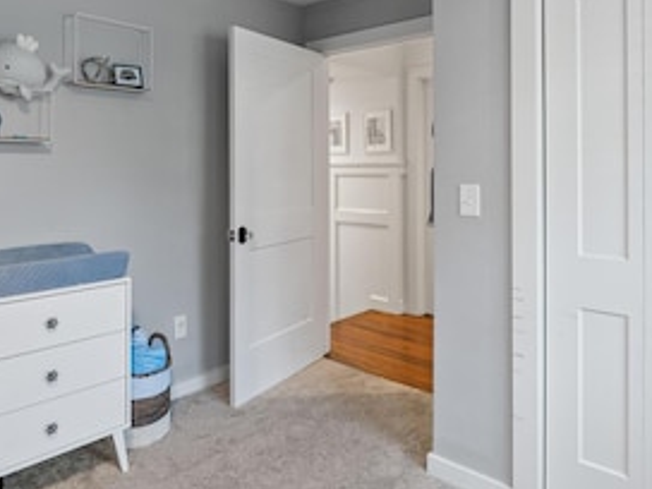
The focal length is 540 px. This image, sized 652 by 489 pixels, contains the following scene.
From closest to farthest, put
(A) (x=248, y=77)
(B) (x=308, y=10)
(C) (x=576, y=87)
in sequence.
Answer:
(C) (x=576, y=87) → (A) (x=248, y=77) → (B) (x=308, y=10)

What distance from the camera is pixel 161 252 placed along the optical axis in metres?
2.90

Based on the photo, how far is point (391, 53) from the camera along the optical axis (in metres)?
4.33

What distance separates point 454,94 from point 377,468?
5.15 feet

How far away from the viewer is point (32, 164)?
232 cm

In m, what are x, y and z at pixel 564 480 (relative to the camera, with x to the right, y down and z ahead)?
(0.81, 0.78, 2.12)

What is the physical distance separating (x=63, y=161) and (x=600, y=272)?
7.36 ft

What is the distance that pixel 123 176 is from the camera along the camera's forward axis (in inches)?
105

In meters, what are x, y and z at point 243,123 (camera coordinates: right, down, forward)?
(-0.45, -0.66, 2.77)

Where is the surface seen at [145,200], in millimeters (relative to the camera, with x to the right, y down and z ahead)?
(-965, -258, 2783)

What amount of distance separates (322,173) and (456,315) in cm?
152

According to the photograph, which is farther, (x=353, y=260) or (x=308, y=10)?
(x=353, y=260)

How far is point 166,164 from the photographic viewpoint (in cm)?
286

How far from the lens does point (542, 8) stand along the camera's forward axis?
6.17ft

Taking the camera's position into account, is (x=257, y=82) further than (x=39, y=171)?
Yes

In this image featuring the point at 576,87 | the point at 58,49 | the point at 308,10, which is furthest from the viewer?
the point at 308,10

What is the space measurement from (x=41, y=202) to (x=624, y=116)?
7.66 feet

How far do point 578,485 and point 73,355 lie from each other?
73.9 inches

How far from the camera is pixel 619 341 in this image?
6.36ft

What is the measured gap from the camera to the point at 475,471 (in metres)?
2.31

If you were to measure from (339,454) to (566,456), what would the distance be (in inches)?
36.1

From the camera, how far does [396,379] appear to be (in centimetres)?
340
